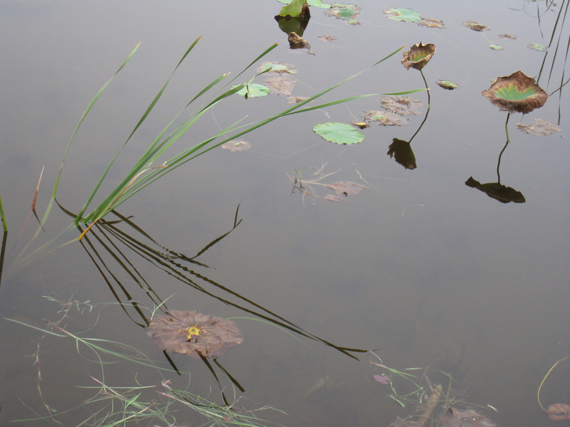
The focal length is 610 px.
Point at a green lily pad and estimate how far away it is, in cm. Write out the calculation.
Location: (516, 93)
Endpoints: (481, 92), (548, 96)
Size in the image = sqrt((548 - 481)^2 + (96 - 92)^2) = 67 px
Actual size: about 24.1 cm
Distance from the camera = focal length * actual size / size in the image = 610 * 24.1 / 67 = 219.4 cm
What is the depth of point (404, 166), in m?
2.109
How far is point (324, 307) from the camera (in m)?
1.607
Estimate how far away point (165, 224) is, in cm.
173.6
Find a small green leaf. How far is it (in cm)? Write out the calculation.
Location: (339, 133)
Endpoints: (313, 128), (363, 138)
Size in the image = sqrt((363 - 313)^2 + (138 - 128)^2) = 51 px
Actual size: about 18.4 cm
Distance from the camera = focal length * actual size / size in the image = 610 * 18.4 / 51 = 220.1 cm
